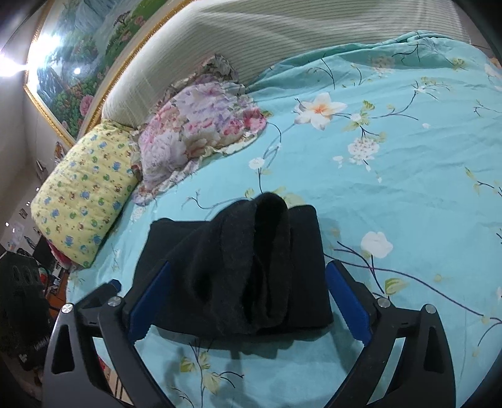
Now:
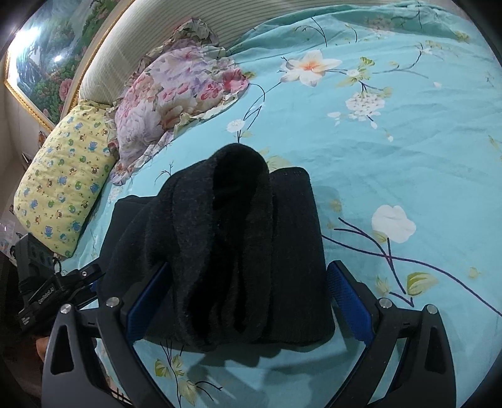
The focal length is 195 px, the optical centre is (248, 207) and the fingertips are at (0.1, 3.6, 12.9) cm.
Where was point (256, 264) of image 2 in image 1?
[279, 273]
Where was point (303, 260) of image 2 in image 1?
[311, 270]
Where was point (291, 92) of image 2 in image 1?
[304, 135]
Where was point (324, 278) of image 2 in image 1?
[325, 283]
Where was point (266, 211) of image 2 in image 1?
[285, 238]
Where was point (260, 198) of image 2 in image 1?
[281, 229]
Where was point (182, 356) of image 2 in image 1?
[209, 352]
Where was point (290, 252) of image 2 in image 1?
[302, 265]
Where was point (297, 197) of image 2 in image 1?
[307, 228]
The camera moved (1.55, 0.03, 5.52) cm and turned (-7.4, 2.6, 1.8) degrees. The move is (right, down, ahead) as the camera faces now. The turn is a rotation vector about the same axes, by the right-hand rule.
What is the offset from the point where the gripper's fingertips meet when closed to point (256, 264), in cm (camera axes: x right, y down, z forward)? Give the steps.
In image 1: (279, 273)
Lens distortion: too large to triangulate
Depth ≈ 10.7 cm
Right of the camera = (x - centre x) · depth / focal length = (256 - 248) · 10.7 / 195 = 0.4 cm
Down from the camera = (y - centre y) · depth / focal length = (264 - 207) · 10.7 / 195 = 3.1 cm
From the fingertips = (right, down, depth) - fingertips = (0.4, 3.1, 10.7) - (0.1, 3.6, 12.9) = (0.3, -0.5, -2.2) cm
Would the fingertips close on that exact spot? yes
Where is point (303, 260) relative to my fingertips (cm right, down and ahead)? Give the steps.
In image 1: (311, 270)
Lens distortion: too large to triangulate
Depth ≈ 11.3 cm
Right of the camera ≈ 3.4 cm
Down from the camera ≈ 3.2 cm
From the fingertips = (right, down, depth) - fingertips = (3.4, 3.2, 11.3) - (0.1, 3.6, 12.9) = (3.3, -0.4, -1.6) cm
Would the fingertips close on that exact spot? maybe
